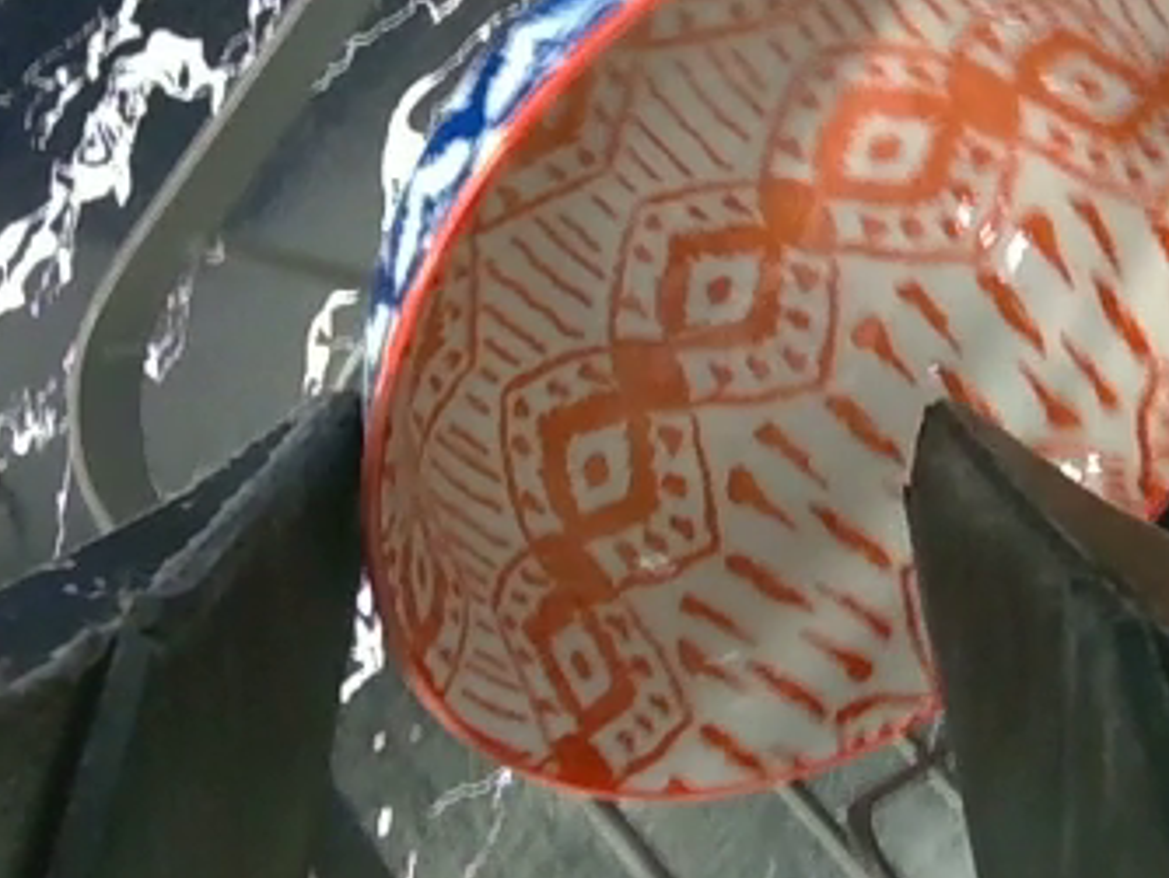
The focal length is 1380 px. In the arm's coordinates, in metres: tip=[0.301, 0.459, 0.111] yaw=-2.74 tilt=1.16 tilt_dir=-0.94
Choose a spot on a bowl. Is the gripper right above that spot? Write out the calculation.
Bowl: at (817, 306)
Spot straight below the gripper: (703, 440)
Error right in the picture: about 0.011 m
Error up in the picture: about 0.017 m
Picture right, in the arm's axes = (cos(yaw), sin(yaw)) = (cos(-2.74), sin(-2.74)) = (-0.920, -0.391)
Picture up, in the arm's axes = (-sin(yaw), cos(yaw)) = (0.391, -0.920)
Move = error right * picture right + error up * picture up = 0.011 * (-0.920, -0.391) + 0.017 * (0.391, -0.920) = (-0.003, -0.020) m
New position = tip + move = (0.301, 0.459) + (-0.003, -0.020) = (0.298, 0.439) m
Length of the move = sqrt((-0.003)^2 + (-0.020)^2) = 0.02022 m
Lined up (within 0.02 m)? 0.02022 >= 0.02, so no
